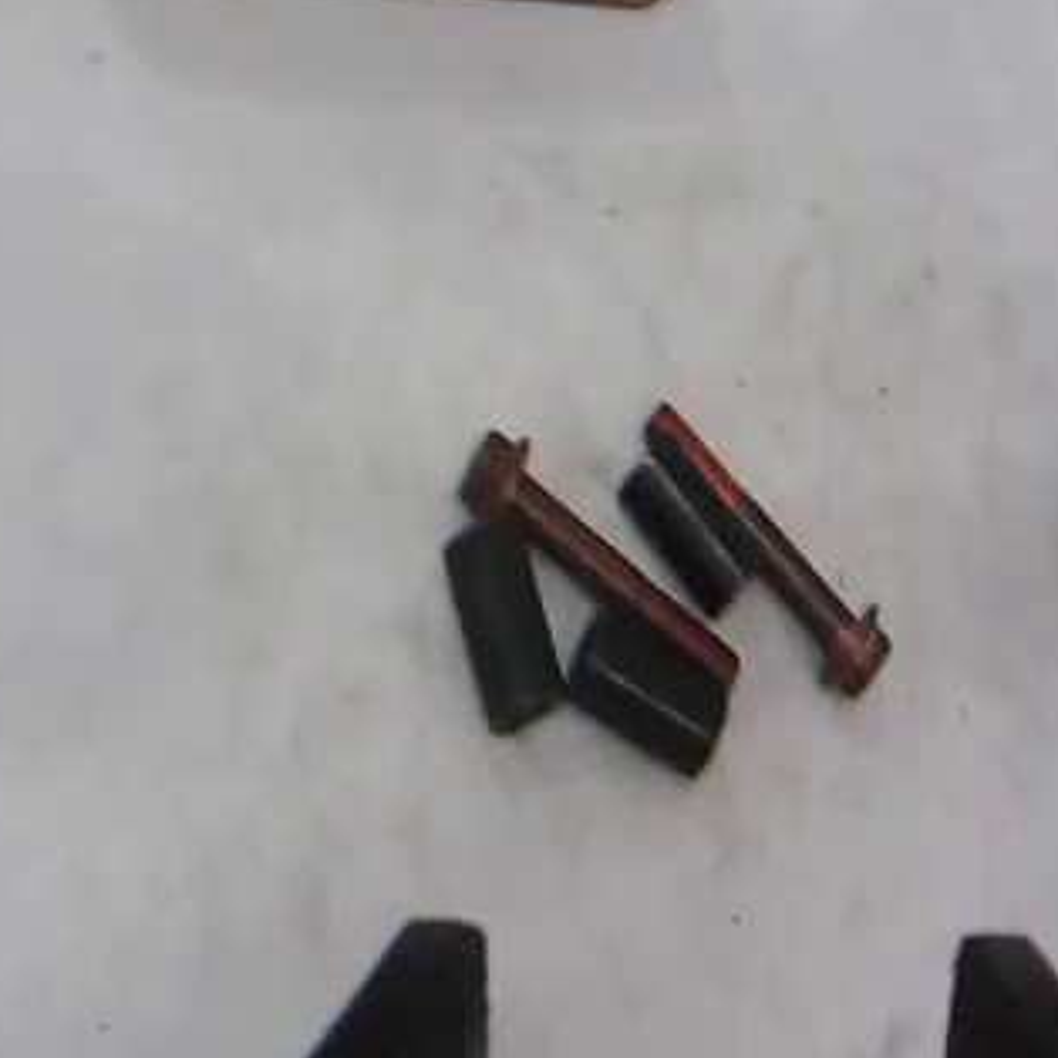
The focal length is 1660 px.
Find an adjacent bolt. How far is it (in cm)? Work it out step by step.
Location: (850, 638)
Edge pixels: (668, 405), (874, 676)
Size in the image = √((874 − 668)² + (676 − 405)²) = 340 px
Actual size ≈ 6.6 cm
Distance = focal length × actual size ÷ size in the image = 1660 × 6.6 ÷ 340 = 32.2 cm
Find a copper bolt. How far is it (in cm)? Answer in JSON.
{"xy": [496, 486], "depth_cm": 30.1}
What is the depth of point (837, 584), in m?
0.34
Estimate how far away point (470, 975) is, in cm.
11.0
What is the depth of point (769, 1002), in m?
0.30
